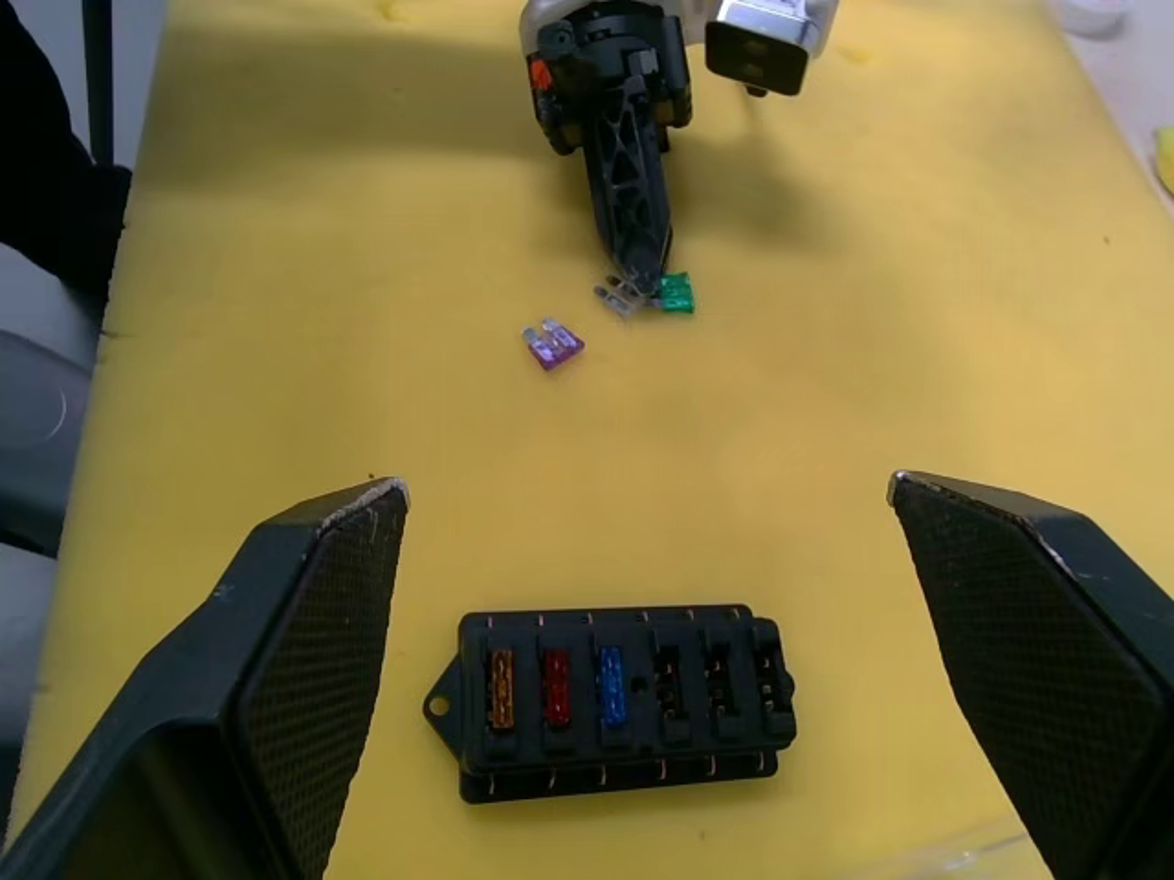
Q1. Exceeds 100mm in width: the black fuse box near (624,706)? True or false?
A1. false

Q2. From the camera's point of view, which is nearer: the black fuse box near (624,706) or the purple fuse near (553,341)?
A2. the black fuse box

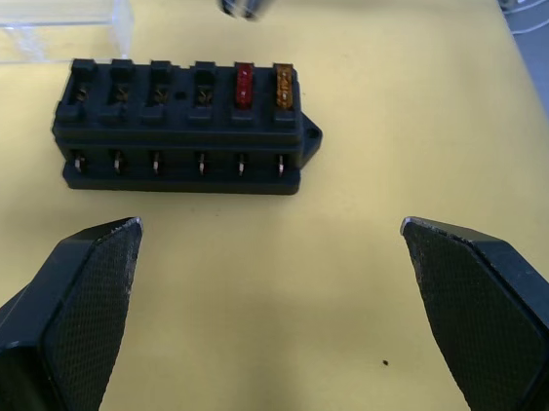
Q3. Exceeds 60mm in width: the fuse box near (183,128)? True or false?
A3. false

